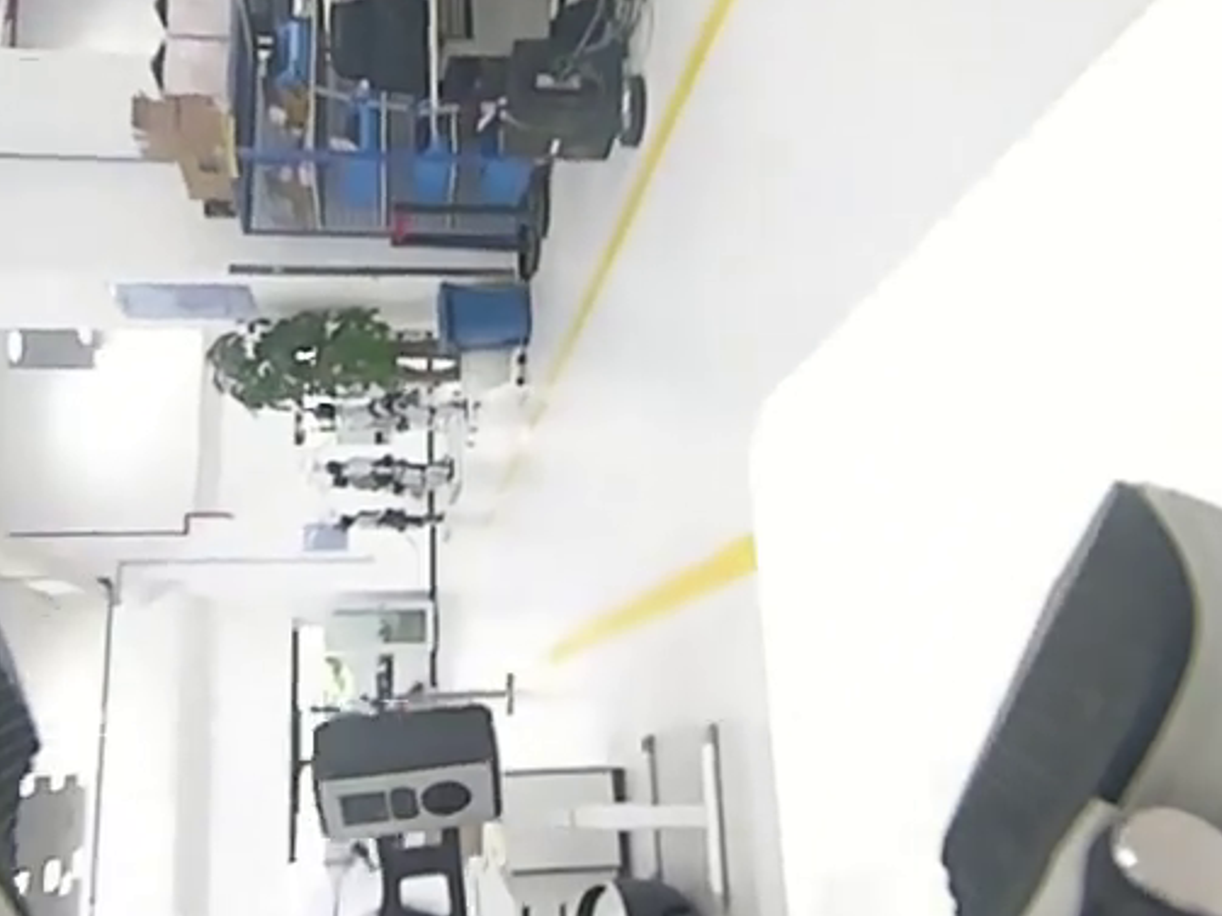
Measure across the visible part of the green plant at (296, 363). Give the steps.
Physical size ≈ 107.3 cm
Endpoints: (217, 383), (403, 338)
Size in the image = √((403 - 217)² + (383 - 338)²) = 191 px
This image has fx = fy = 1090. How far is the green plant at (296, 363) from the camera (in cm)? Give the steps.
Distance = focal length · physical size / size in the image = 1090 · 107.3 / 191 = 612.3 cm
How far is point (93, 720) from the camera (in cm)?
711.3
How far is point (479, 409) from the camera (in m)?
6.474
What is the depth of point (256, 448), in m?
7.271
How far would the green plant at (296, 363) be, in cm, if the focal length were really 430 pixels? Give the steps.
Distance = focal length · physical size / size in the image = 430 · 107.3 / 191 = 241.6 cm
